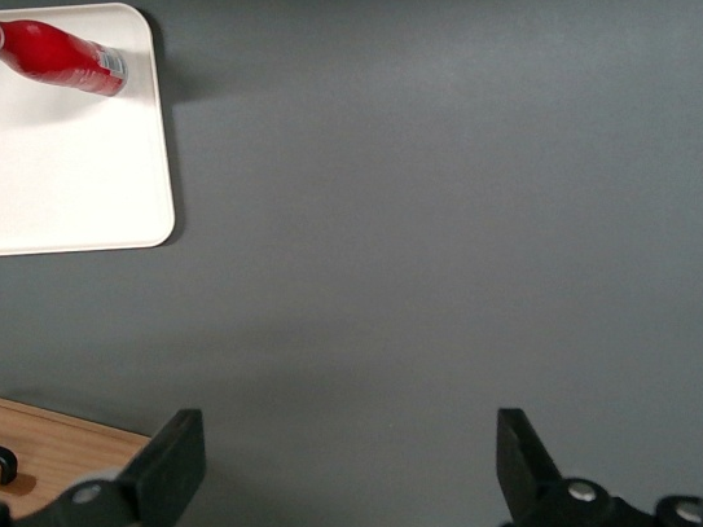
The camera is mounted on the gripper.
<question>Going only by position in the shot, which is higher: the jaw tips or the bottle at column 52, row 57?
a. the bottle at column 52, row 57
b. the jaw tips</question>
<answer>a</answer>
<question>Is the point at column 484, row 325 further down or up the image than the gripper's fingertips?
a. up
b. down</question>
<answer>a</answer>
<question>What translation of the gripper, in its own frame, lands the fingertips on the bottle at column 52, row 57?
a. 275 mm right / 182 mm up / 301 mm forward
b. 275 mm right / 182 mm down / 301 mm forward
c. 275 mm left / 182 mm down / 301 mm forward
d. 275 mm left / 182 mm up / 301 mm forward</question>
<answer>d</answer>
